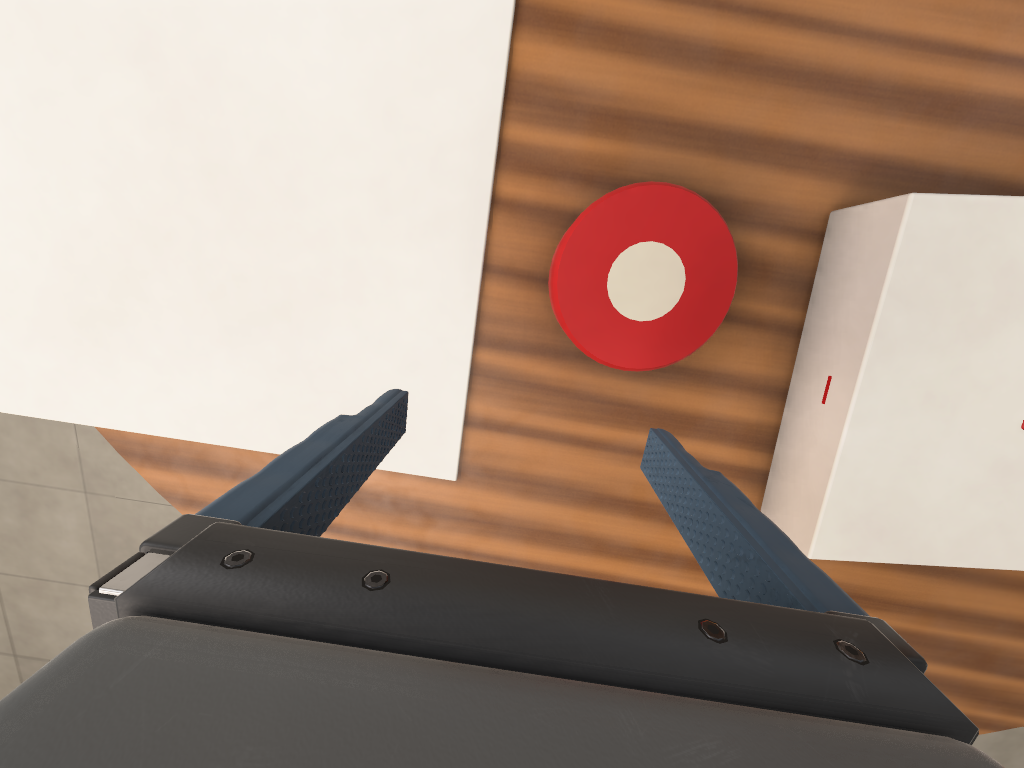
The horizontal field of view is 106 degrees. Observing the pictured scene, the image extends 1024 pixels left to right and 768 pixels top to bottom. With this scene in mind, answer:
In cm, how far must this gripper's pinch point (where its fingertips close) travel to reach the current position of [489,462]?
13.2

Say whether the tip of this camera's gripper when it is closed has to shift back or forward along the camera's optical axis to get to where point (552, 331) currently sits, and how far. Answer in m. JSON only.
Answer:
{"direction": "forward", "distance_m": 0.091}

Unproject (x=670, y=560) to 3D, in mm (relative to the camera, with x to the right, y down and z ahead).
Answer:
(144, 160, 347)

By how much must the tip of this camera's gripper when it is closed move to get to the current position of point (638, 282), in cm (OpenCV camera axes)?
(7.1, -8.8, 3.1)

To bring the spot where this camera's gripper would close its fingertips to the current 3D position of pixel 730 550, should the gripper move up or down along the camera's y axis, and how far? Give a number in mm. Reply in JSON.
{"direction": "down", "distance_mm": 27}

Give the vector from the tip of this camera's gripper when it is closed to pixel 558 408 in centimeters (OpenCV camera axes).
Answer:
(3.0, -0.5, 10.7)

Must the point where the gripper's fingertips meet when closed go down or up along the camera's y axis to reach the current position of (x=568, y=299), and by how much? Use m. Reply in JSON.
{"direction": "up", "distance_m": 0.078}

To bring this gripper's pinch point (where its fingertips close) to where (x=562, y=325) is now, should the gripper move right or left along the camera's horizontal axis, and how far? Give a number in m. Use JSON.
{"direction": "right", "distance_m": 0.025}

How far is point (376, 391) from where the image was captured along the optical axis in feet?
1.021

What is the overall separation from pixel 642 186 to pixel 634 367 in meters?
0.108

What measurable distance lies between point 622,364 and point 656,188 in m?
0.106

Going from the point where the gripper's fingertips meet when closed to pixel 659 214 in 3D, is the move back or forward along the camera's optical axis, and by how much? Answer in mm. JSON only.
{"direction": "forward", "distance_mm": 21}

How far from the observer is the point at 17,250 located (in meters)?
0.292

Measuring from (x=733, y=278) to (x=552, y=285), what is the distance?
111 mm

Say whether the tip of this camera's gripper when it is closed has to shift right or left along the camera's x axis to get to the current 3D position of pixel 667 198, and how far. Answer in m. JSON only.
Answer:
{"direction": "right", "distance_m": 0.084}

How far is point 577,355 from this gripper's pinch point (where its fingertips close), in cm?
11.5

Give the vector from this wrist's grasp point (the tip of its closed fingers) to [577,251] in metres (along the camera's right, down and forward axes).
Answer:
(0.033, -0.106, 0.028)

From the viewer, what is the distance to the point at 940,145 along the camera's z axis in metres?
0.256

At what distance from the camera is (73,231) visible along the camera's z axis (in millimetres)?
287

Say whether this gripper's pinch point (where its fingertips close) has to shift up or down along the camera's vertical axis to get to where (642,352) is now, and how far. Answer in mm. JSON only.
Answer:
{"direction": "up", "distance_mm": 45}
